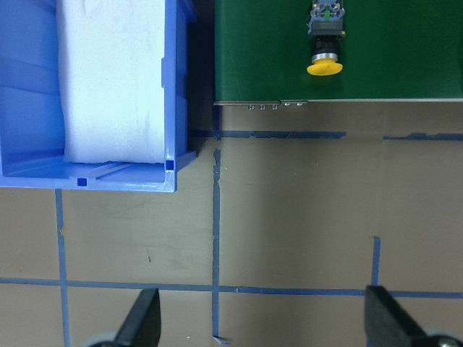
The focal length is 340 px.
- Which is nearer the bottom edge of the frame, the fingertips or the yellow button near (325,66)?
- the fingertips
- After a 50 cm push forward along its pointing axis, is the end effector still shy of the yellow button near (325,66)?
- no
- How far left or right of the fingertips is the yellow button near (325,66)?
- 0.089 m to the right
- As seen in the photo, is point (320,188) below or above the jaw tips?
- above
